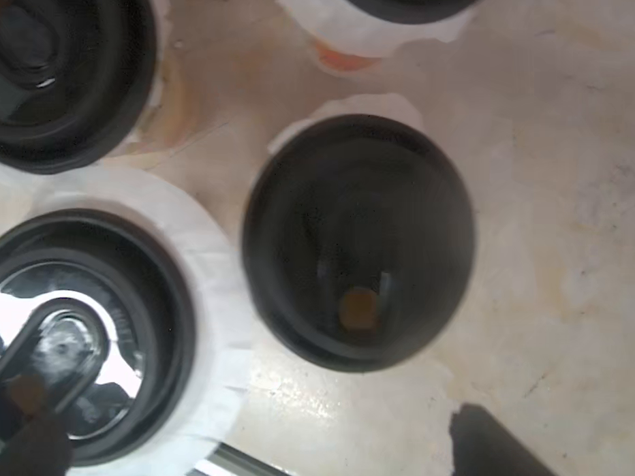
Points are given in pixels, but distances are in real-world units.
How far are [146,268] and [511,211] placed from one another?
0.959 feet

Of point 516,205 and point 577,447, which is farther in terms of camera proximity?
point 577,447

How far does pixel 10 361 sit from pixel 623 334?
40.8 centimetres

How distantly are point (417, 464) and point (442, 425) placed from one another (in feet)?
0.110

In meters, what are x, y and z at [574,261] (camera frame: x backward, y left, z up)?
(-0.376, -0.188, -0.014)

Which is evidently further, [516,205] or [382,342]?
[516,205]

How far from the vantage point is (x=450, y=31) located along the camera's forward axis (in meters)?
0.188

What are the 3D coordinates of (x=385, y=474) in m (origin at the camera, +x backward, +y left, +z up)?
(-0.379, -0.049, -0.166)

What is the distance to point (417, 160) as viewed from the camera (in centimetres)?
16.6

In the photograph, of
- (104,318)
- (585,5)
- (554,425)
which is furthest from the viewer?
(554,425)

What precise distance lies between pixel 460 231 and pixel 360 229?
0.035 metres

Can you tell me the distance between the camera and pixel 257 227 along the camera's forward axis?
0.555 ft

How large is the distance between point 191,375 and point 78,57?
117 mm

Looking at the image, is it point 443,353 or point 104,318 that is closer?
point 104,318

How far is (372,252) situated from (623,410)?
32.5 centimetres

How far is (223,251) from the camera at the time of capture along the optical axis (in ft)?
0.562

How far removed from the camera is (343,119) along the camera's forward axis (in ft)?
0.565

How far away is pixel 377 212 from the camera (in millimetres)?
167

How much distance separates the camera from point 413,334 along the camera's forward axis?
171mm

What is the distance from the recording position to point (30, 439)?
82 mm

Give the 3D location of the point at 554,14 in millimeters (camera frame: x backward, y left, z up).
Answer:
(-354, -174, 156)

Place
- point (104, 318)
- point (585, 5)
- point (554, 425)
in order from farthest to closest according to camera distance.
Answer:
1. point (554, 425)
2. point (585, 5)
3. point (104, 318)

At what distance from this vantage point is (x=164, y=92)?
19.5 cm
